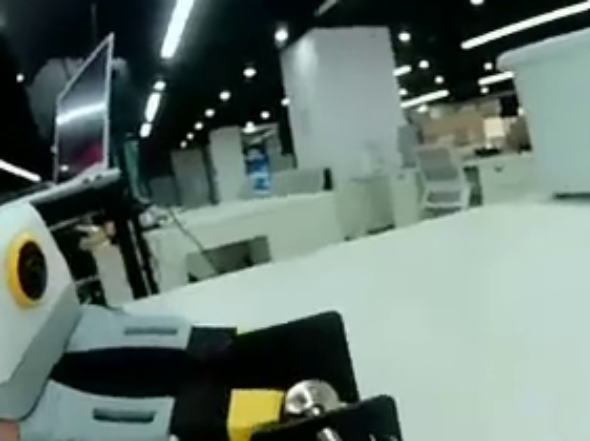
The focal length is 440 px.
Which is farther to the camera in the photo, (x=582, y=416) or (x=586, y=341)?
(x=586, y=341)

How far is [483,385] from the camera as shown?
196 millimetres

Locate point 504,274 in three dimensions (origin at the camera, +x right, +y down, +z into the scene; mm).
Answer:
(185, 46, 360)

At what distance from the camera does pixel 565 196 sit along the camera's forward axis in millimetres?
694

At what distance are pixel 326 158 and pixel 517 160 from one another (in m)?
2.027

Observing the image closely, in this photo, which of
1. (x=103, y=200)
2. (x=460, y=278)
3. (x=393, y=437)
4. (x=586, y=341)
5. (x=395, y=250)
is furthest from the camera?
(x=103, y=200)

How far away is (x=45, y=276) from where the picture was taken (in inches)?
5.94

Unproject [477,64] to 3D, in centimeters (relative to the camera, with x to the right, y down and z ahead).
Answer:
(202.3, -184.9, 457.0)

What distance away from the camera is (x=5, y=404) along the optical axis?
0.395ft

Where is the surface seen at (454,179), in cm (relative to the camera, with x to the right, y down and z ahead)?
(110.7, -29.9, 295.8)

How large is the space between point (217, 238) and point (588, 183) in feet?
5.633

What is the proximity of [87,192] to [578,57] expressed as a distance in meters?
0.803

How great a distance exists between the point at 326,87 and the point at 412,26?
56.56 inches

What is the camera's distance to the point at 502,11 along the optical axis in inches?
165.00

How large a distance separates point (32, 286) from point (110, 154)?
58.0cm

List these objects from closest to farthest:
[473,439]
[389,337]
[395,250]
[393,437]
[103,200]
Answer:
[393,437] → [473,439] → [389,337] → [395,250] → [103,200]

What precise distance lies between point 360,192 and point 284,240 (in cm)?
138.2

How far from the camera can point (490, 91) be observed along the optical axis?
459.4 centimetres

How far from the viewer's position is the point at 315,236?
2.226 m

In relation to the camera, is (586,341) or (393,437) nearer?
(393,437)

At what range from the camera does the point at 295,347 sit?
0.580ft

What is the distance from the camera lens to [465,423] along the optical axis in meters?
0.169

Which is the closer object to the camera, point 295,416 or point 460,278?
point 295,416
